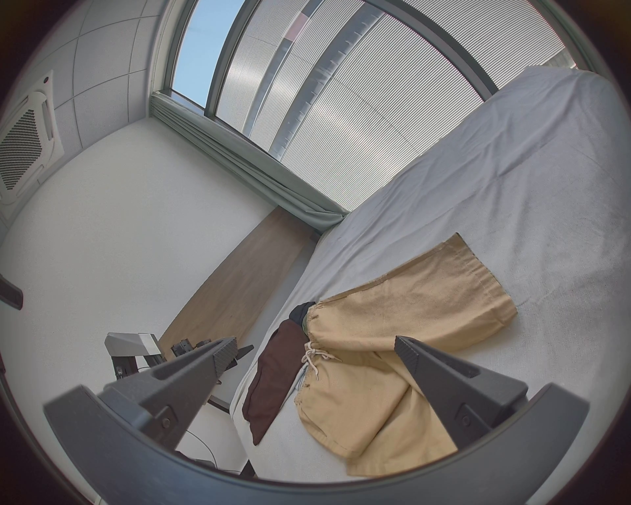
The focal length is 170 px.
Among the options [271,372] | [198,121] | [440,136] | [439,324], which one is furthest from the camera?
[198,121]

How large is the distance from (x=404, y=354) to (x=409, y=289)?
0.28 m

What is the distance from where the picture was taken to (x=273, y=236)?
1310 mm

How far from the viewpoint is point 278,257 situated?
4.114 ft

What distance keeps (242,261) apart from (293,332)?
70.5cm

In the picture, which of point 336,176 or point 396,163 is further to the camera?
point 336,176

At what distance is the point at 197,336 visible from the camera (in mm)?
770

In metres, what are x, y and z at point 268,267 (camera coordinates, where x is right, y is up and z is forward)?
(-0.320, -0.098, 1.177)

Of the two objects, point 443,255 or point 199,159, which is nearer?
point 443,255

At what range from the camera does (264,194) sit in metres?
1.35

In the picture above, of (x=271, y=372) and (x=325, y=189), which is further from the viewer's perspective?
(x=325, y=189)

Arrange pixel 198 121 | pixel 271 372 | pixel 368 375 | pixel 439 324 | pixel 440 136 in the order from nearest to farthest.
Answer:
pixel 439 324, pixel 368 375, pixel 271 372, pixel 440 136, pixel 198 121

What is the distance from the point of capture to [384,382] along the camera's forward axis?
226 millimetres

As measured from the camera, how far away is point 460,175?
39.2 cm

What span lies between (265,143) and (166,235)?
1029 mm

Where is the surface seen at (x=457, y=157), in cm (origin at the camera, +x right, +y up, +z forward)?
(52.1, 34.6, 45.1)

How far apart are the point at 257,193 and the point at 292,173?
0.40 m

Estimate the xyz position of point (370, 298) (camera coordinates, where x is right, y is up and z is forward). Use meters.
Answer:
(0.136, -0.111, 0.397)

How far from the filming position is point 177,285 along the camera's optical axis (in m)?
0.84

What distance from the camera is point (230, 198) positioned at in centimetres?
127.6

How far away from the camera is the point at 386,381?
22.4 cm

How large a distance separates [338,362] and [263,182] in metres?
1.32

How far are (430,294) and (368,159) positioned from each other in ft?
3.51
